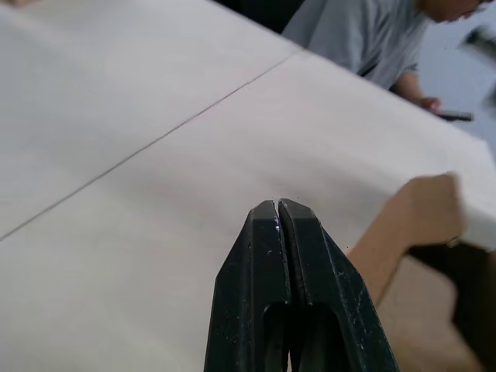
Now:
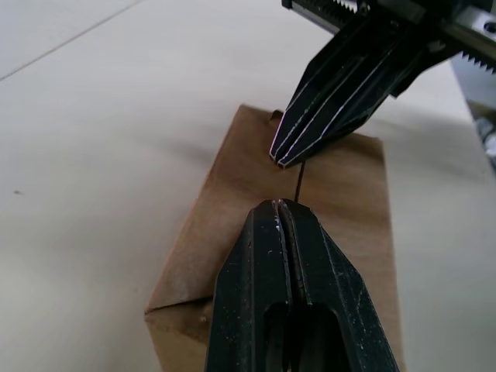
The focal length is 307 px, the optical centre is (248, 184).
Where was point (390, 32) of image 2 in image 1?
out of view
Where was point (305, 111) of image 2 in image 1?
moved
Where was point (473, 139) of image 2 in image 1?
out of view
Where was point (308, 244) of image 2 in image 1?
on the gripper
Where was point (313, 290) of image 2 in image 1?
on the gripper
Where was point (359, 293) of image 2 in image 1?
on the gripper
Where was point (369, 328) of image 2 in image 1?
on the gripper
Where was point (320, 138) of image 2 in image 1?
moved
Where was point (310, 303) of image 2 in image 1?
on the gripper
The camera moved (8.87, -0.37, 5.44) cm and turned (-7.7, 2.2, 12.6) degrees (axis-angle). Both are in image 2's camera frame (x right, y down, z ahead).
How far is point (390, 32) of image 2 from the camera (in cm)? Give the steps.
Match in image 1: out of view, so can't triangulate
Depth by eye ~ 11.5 cm
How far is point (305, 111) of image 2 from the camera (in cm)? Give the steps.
Match in image 1: it moved, so can't triangulate
Depth by eye ~ 11.6 cm
